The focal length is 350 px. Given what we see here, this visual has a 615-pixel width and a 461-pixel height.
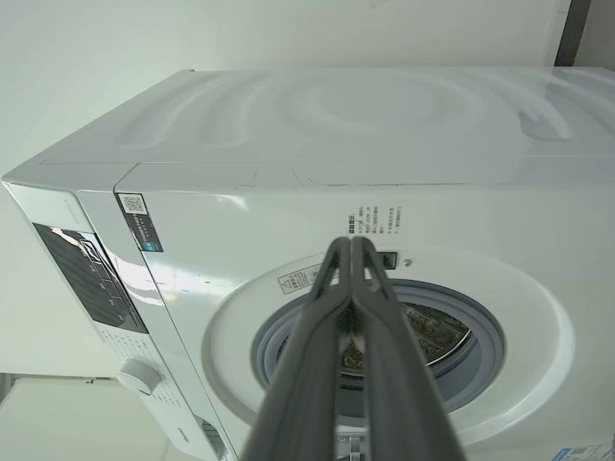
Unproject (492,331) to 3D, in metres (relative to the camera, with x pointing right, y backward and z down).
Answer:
(0.230, -0.413, 0.126)

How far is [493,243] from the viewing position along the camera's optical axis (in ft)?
1.025

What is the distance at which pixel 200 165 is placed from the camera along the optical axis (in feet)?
1.143

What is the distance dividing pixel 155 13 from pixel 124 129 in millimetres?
515

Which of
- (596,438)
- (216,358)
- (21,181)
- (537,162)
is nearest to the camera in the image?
(537,162)

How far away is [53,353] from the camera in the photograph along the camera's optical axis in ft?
5.023

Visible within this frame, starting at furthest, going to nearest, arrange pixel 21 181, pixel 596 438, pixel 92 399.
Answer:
pixel 92 399 → pixel 596 438 → pixel 21 181

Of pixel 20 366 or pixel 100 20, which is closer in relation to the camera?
pixel 100 20

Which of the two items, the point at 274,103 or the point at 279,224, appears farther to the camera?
the point at 274,103

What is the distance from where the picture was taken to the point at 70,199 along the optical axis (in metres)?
0.336

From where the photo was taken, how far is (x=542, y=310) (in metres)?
0.388

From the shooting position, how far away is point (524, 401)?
499mm

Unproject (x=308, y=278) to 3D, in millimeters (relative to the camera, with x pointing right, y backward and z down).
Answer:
(2, -388, 52)

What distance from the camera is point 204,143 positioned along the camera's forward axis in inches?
15.39

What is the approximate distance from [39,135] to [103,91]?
25.2 cm

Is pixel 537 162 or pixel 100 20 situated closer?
pixel 537 162

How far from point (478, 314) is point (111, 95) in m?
0.959

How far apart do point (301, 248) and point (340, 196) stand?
0.068 m

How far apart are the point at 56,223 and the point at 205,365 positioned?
0.241m

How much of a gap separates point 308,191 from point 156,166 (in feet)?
0.513

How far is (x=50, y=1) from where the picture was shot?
0.798 m

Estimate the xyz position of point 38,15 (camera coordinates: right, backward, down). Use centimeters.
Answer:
(-59.9, -81.8, -48.0)

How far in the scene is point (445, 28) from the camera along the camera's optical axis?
2.413 ft
